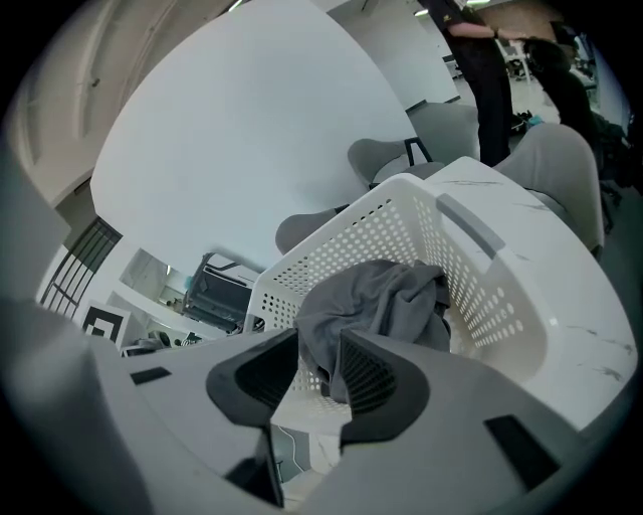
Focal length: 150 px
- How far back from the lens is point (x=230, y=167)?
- around 41.7 inches
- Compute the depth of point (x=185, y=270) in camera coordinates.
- around 85.7 inches
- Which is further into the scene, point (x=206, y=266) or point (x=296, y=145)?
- point (x=206, y=266)
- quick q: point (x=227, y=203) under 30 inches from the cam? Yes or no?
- no
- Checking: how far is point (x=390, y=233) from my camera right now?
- around 10.0 inches
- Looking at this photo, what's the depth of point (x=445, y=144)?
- around 44.3 inches
